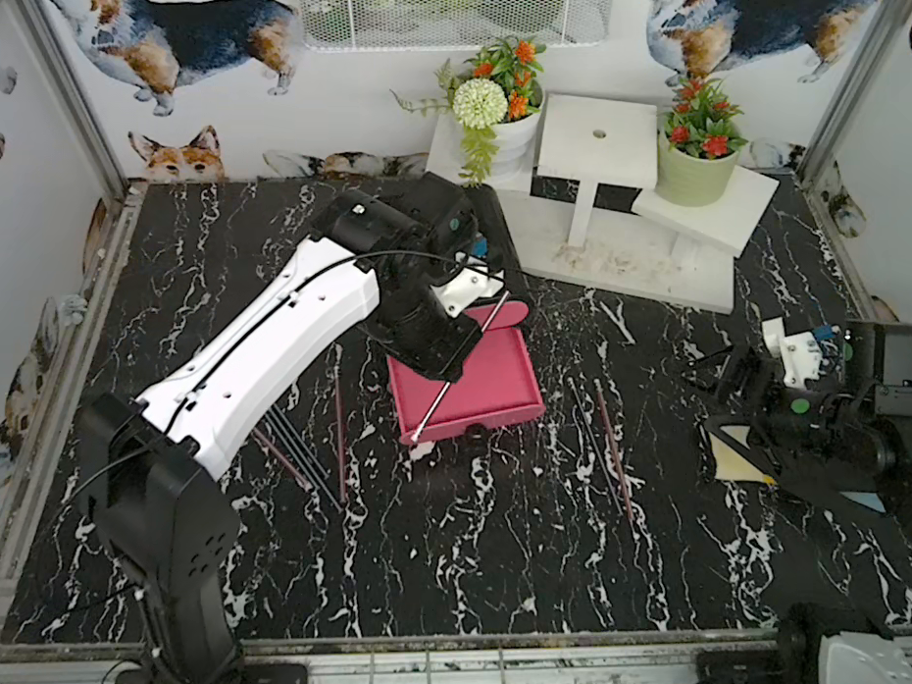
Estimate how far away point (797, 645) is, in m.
0.679
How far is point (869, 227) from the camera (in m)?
1.151
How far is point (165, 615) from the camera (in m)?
0.544
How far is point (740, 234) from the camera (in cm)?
95.7
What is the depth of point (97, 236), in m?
1.228
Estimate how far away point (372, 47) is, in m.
0.931
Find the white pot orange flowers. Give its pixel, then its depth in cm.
(495, 102), 87.6 cm
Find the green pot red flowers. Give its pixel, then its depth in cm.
(700, 140), 90.8 cm
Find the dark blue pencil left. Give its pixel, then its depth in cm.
(315, 471), 91.4 cm
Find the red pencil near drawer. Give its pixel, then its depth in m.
(338, 403), 0.975 m
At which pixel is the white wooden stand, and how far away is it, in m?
(616, 230), 1.141 m
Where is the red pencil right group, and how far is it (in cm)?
(617, 464), 91.7 cm
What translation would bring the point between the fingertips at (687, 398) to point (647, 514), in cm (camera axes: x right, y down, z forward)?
-1.1, 16.2, 10.8
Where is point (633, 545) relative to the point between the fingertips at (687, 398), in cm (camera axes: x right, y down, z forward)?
-3.4, 19.0, 8.8
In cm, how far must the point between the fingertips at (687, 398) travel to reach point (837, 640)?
24.1
